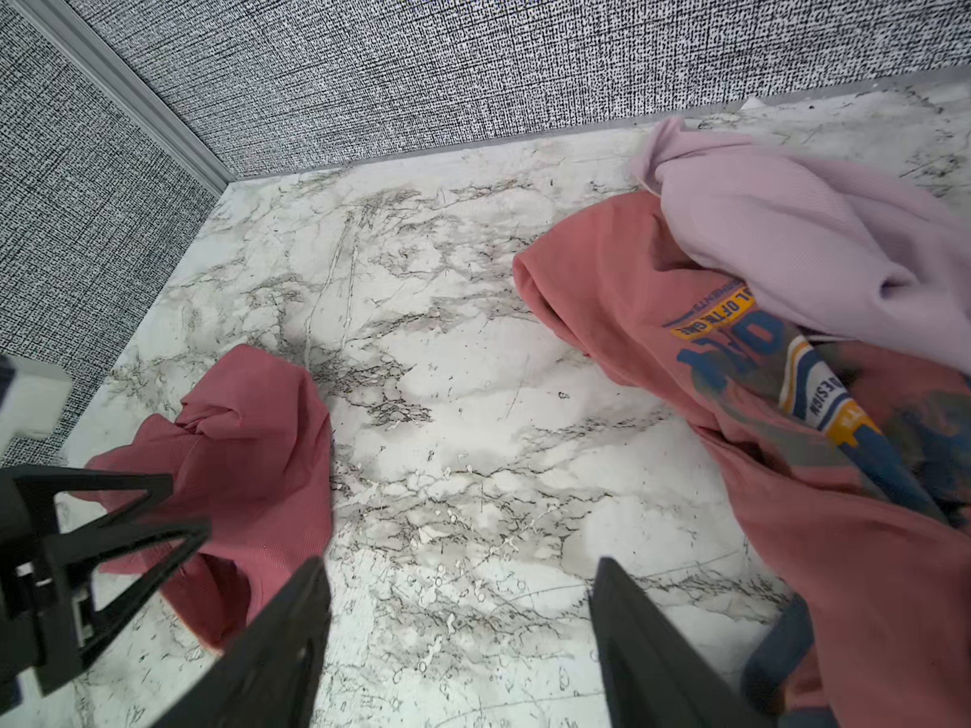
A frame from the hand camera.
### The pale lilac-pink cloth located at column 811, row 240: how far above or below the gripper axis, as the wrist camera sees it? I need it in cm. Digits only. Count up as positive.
+4.9

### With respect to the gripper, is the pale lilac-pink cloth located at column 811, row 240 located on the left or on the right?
right

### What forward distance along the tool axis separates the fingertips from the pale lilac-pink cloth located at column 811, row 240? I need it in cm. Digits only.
10.9

